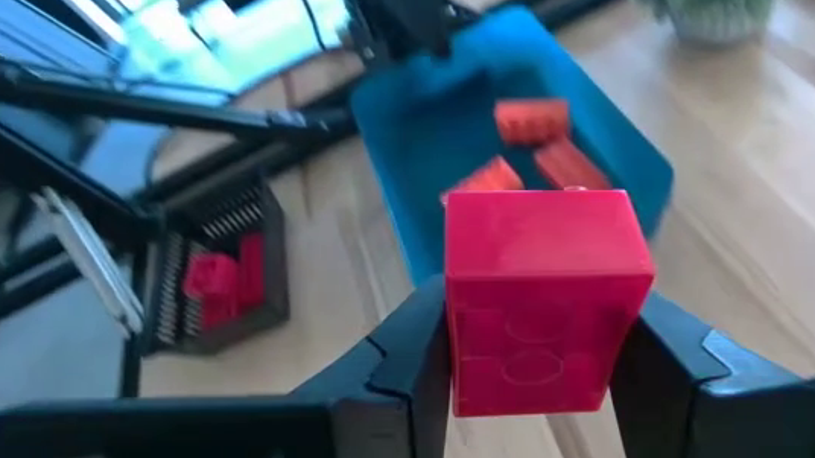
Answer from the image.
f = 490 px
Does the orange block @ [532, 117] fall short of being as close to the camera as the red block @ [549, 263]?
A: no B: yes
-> B
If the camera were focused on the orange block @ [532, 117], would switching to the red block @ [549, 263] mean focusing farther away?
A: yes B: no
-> B
